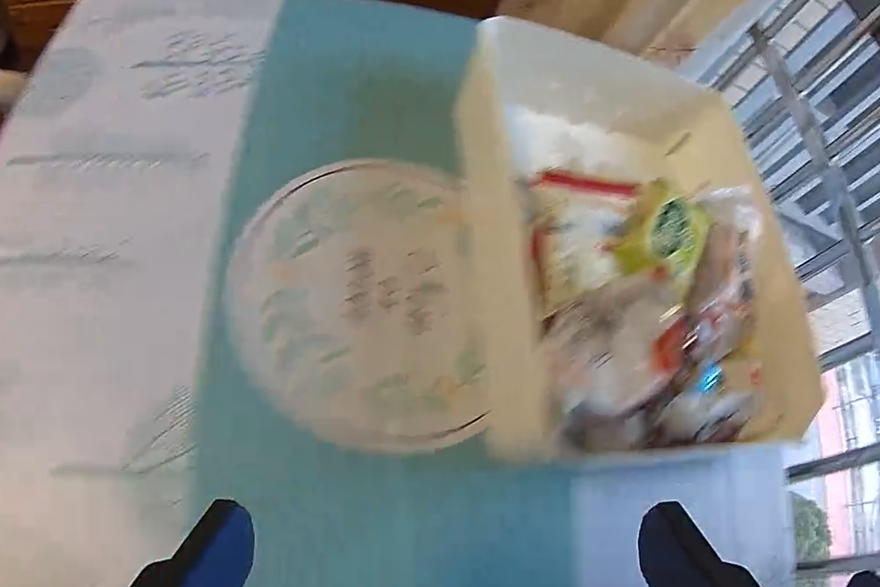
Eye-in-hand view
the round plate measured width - 15 cm
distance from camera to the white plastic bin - 42 cm
